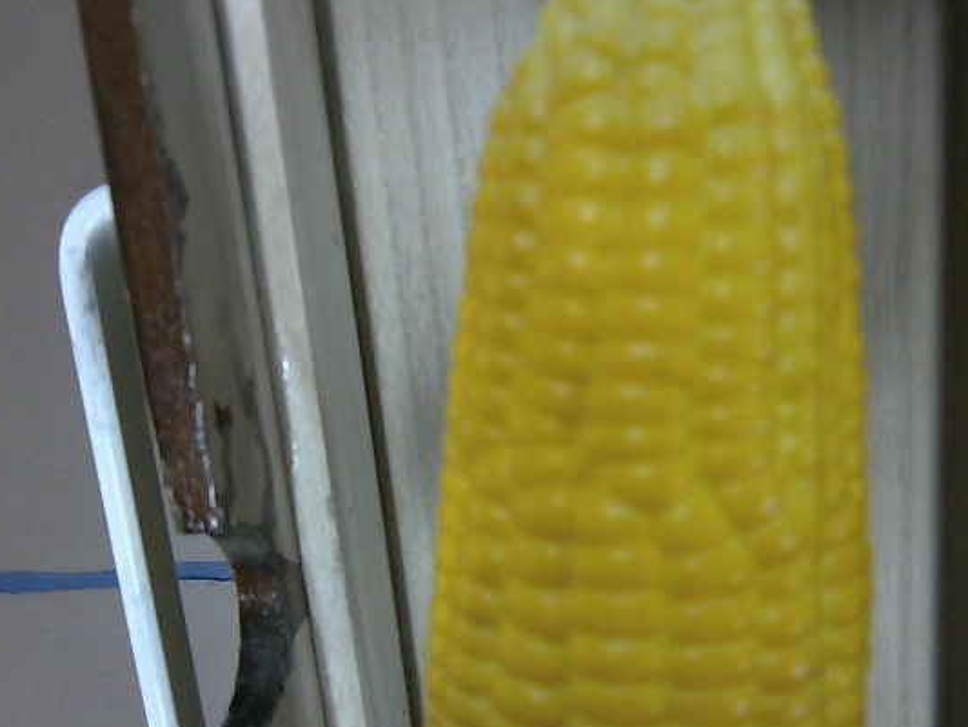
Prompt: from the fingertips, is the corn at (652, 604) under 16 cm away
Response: yep

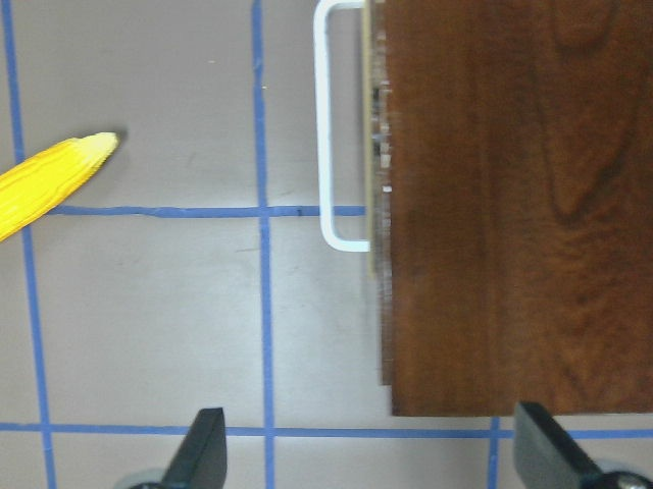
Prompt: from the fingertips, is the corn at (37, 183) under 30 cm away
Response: nope

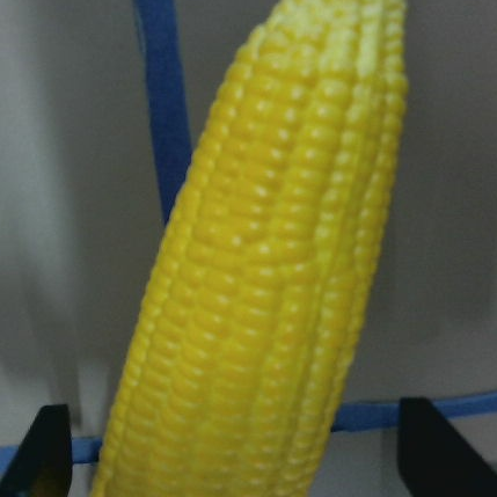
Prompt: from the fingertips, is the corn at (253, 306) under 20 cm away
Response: yep

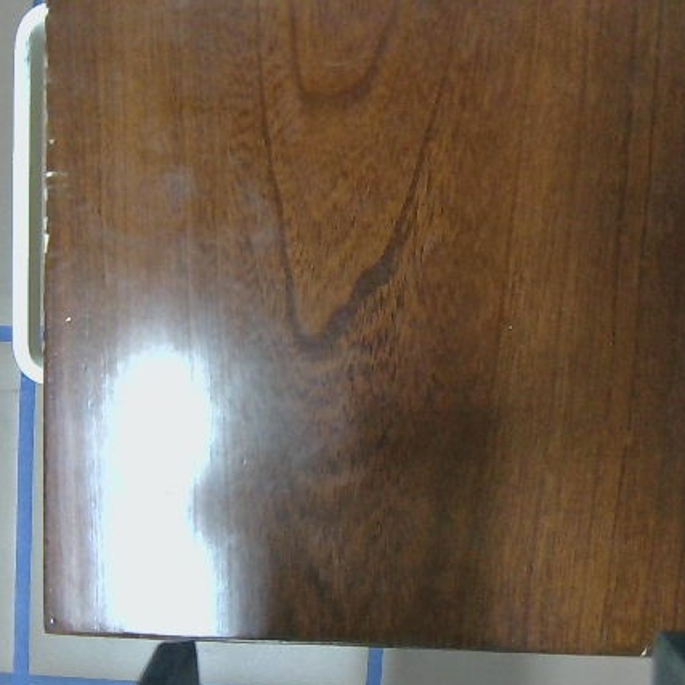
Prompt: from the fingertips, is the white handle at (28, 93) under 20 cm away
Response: nope

